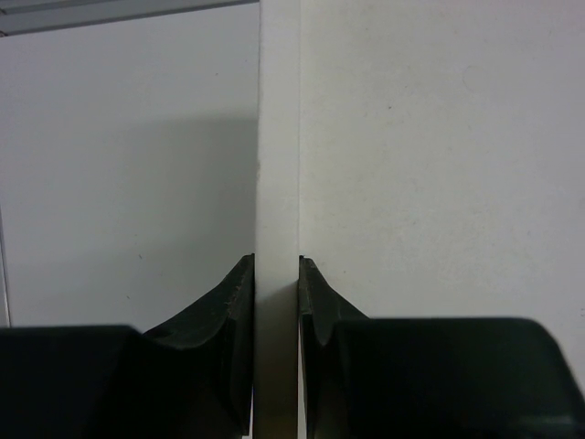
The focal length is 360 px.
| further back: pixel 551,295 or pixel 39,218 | Pixel 39,218 |
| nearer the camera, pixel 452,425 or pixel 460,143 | Pixel 452,425 |
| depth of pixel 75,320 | 376 mm |
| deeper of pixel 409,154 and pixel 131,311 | Pixel 131,311 |
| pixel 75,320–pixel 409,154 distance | 382 mm |
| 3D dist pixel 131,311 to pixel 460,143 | 357 mm |
